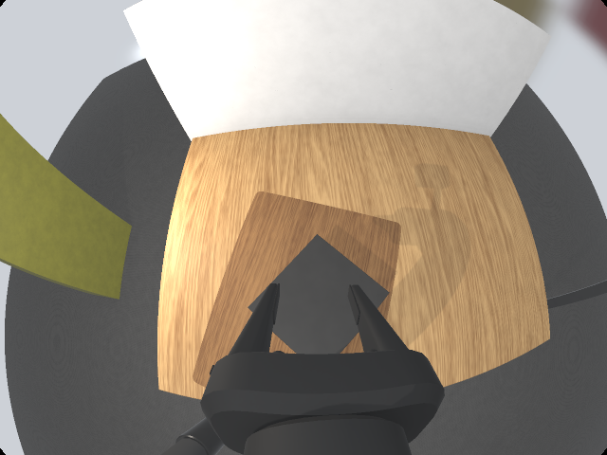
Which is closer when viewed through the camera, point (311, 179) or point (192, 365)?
point (192, 365)

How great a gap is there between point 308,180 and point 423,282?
36.2 cm

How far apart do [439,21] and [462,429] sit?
6.473 ft

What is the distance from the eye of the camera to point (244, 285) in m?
0.471

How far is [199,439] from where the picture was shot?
1.043 feet

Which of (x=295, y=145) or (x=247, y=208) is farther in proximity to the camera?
(x=295, y=145)

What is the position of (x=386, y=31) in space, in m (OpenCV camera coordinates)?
(0.186, -0.438, 0.369)

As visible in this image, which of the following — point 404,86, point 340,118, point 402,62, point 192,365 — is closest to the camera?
point 192,365

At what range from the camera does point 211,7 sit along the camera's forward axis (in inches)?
11.78

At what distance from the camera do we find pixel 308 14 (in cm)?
34.2

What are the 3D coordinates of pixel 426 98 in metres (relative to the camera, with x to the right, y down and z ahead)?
(0.353, -0.372, 0.535)

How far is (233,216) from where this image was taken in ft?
1.771

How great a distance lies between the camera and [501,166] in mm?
575

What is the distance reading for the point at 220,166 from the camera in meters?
0.604

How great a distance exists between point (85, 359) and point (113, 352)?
1.368ft

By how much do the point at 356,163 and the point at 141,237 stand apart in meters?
1.645

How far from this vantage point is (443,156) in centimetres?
58.9
